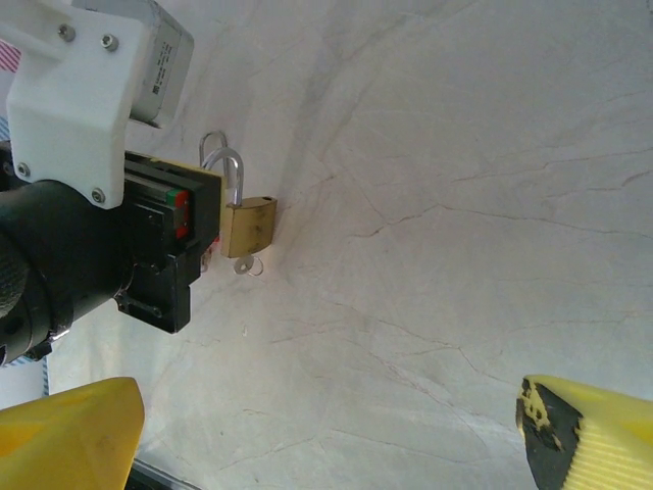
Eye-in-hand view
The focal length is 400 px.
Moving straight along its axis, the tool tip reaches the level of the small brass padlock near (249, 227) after 0.206 m.
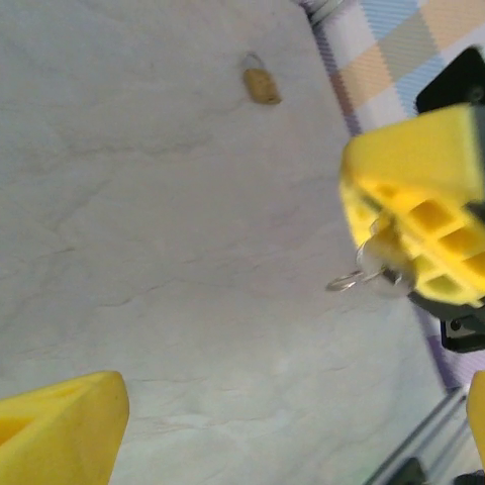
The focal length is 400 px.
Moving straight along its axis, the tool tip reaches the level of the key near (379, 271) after 0.036 m.
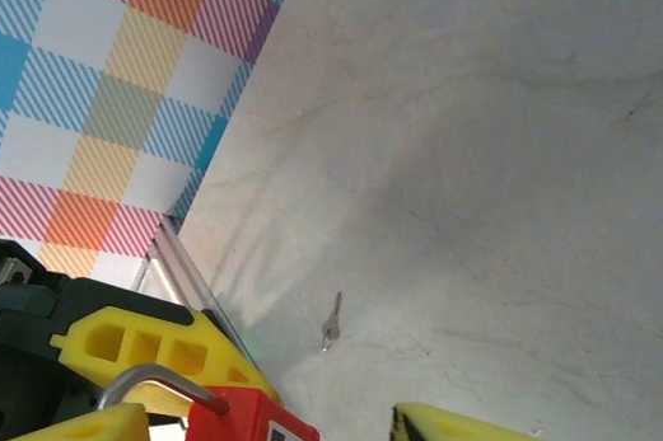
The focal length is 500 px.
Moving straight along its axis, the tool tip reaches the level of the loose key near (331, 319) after 0.314 m.
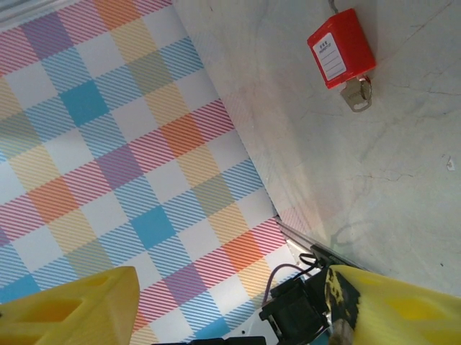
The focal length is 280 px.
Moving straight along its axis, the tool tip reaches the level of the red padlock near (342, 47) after 0.152 m.
